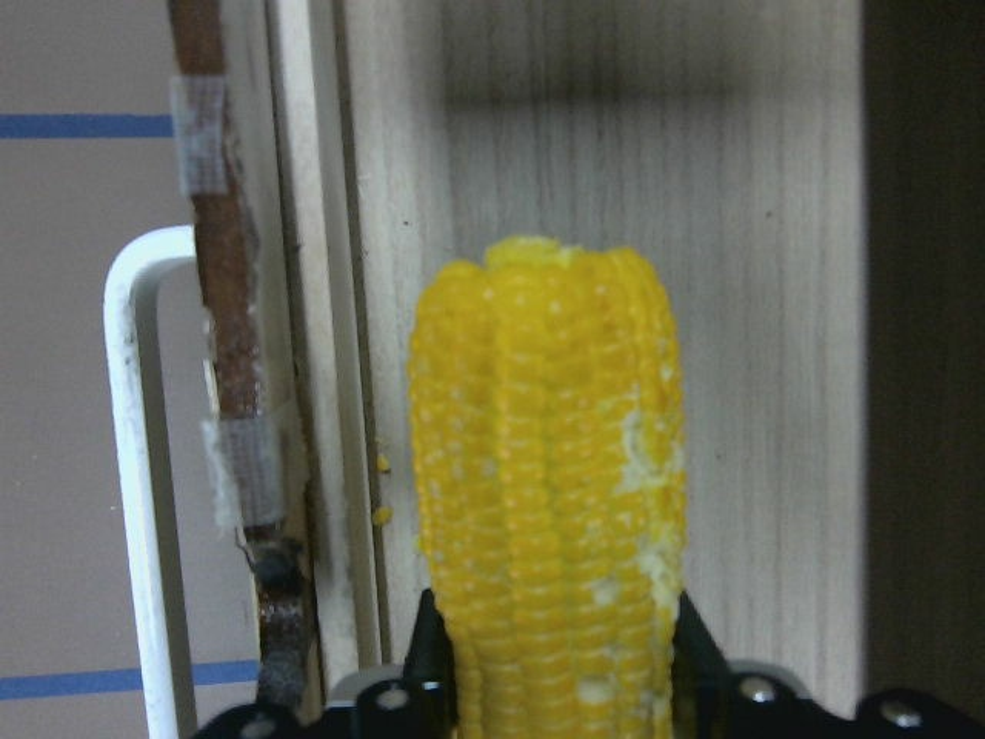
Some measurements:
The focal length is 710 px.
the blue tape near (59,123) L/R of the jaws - Left.
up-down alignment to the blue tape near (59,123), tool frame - 0.144 m up.
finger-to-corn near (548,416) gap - 0.059 m.
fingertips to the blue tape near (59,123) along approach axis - 0.151 m.
